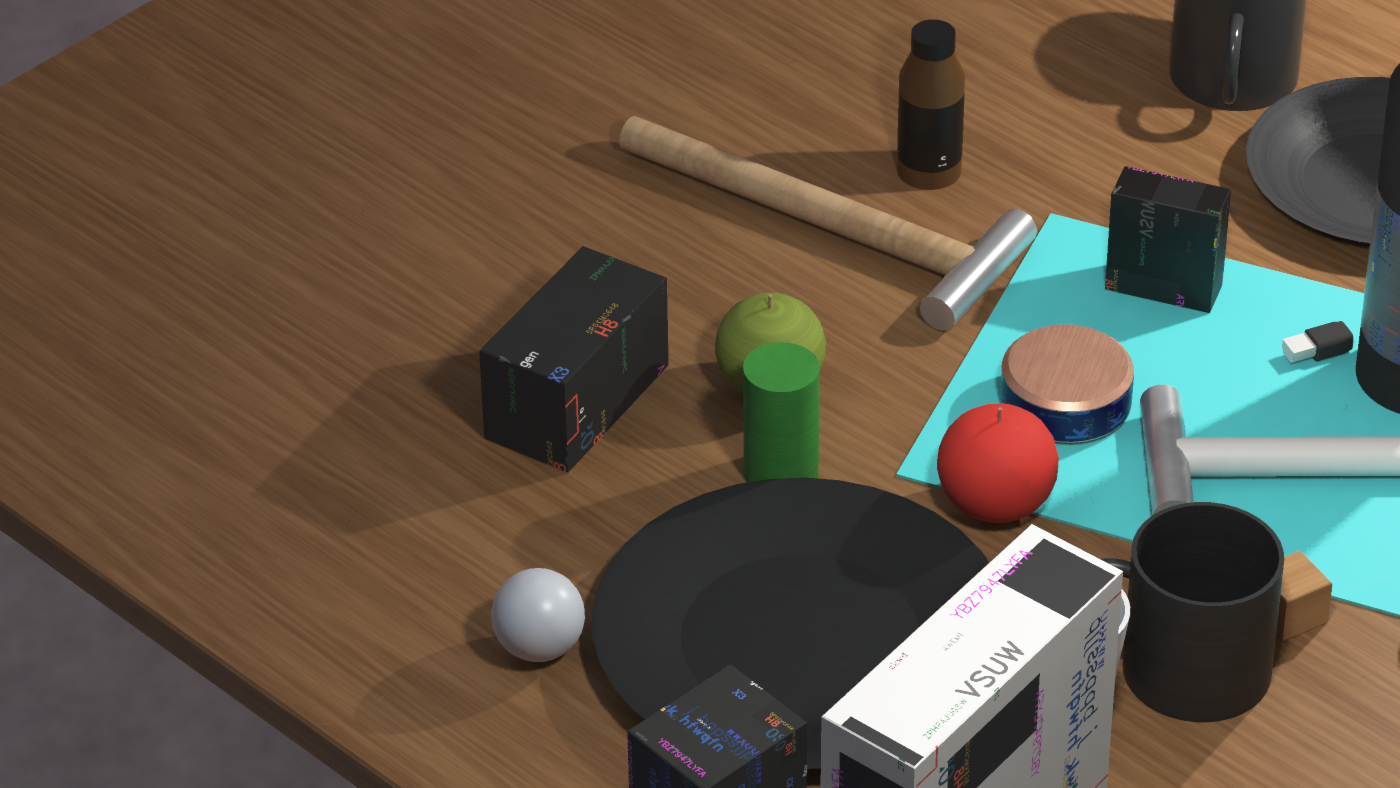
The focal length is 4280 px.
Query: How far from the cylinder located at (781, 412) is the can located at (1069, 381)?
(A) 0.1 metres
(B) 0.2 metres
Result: (B)
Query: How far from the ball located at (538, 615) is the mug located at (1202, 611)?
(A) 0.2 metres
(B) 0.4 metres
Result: (B)
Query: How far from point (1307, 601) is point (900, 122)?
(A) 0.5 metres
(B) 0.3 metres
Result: (A)
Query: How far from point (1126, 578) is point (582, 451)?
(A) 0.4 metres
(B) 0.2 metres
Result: (A)
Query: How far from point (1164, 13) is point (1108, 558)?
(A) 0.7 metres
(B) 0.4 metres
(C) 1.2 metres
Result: (A)
